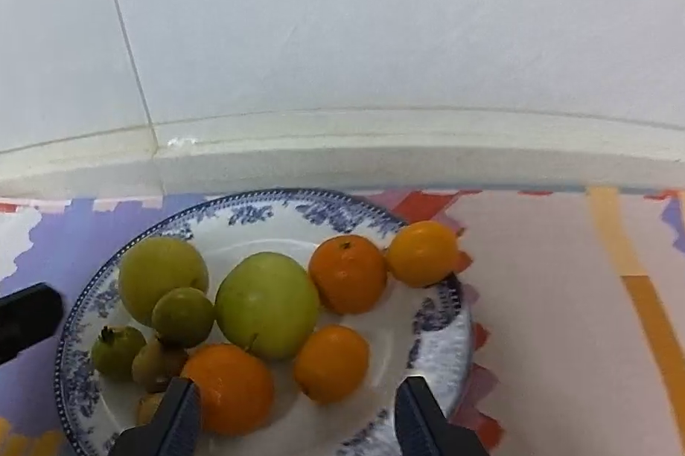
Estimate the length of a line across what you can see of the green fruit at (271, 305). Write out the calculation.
Physical size ≈ 4.5 cm
Edges: (223, 280), (313, 327)
Size in the image = sqrt((313 - 223)^2 + (327 - 280)^2) = 102 px
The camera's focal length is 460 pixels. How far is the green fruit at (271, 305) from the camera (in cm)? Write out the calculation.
Depth = focal length * physical size / size in the image = 460 * 4.5 / 102 = 20.3 cm
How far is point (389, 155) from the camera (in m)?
0.288
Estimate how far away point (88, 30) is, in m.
0.259
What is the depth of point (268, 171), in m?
0.308
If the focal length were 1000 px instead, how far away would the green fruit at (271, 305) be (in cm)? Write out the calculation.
Depth = focal length * physical size / size in the image = 1000 * 4.5 / 102 = 44.1 cm
